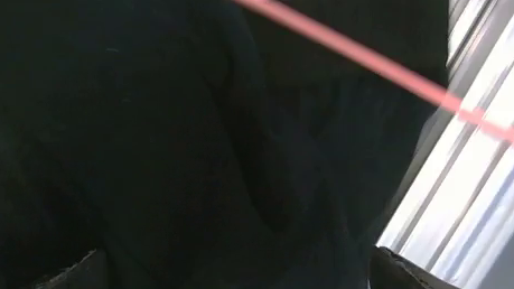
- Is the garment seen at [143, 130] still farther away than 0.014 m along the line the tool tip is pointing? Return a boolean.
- True
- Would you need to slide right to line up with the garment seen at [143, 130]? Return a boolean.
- False
